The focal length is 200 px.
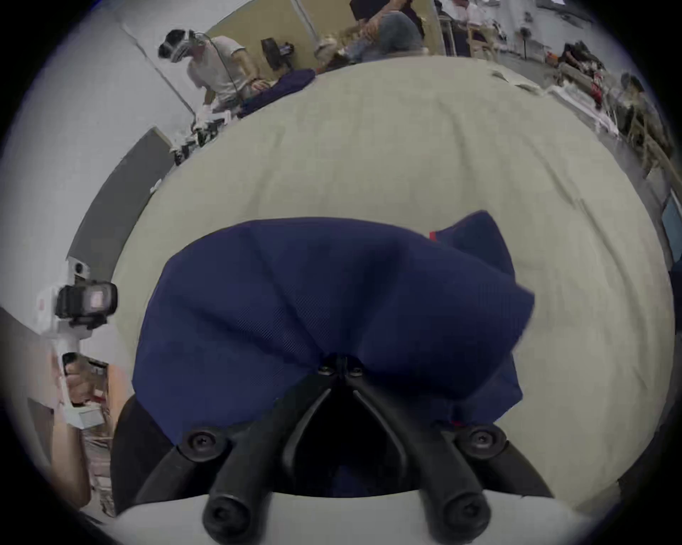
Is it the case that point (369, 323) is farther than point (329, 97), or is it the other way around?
point (329, 97)

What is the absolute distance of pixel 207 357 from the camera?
0.318 ft

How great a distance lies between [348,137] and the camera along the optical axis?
0.217 meters

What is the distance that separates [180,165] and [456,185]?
1357 mm

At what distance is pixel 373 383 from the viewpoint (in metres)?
0.075

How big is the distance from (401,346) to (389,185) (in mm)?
134

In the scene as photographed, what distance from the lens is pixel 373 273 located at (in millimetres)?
93

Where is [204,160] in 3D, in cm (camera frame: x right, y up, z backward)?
(-44.2, 36.1, -48.8)

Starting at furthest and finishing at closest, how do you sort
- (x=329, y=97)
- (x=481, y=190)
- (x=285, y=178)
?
(x=329, y=97)
(x=285, y=178)
(x=481, y=190)

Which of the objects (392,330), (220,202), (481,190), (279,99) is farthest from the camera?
(279,99)

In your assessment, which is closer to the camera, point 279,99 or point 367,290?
point 367,290

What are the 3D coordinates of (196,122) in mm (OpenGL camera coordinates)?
(-716, 746, -639)

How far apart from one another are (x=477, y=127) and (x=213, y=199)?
0.402 metres

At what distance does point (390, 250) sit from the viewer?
0.091 m

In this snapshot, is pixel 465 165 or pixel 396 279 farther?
pixel 465 165

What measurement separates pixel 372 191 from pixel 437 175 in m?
0.060

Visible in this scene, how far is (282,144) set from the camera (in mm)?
273

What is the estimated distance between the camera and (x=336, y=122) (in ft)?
0.819

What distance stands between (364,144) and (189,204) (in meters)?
0.383

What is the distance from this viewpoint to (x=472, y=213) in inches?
4.65

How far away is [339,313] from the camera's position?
0.096 meters

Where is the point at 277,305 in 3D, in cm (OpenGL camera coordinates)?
(-3.3, -1.7, -10.0)

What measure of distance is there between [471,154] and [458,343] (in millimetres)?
179
